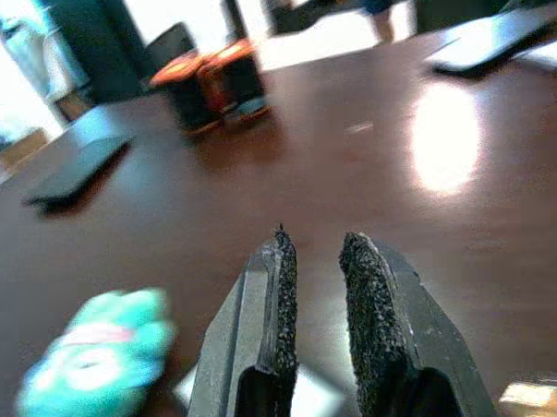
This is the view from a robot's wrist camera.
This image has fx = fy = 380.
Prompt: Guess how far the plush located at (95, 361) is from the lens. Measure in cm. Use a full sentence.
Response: Looking through the camera, the plush located at (95, 361) is about 19.7 cm away.

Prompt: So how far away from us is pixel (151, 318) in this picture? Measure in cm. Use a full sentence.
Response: Pixel (151, 318) is at a depth of 22.3 cm.

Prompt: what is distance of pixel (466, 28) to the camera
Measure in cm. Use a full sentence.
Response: The camera's distance to pixel (466, 28) comes out to 48.7 cm.

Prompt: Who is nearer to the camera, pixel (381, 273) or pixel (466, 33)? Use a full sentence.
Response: Out of pixel (381, 273) and pixel (466, 33), closest to the camera is pixel (381, 273).

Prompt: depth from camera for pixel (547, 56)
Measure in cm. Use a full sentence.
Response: From where the picture was taken, pixel (547, 56) is about 35.3 cm away.

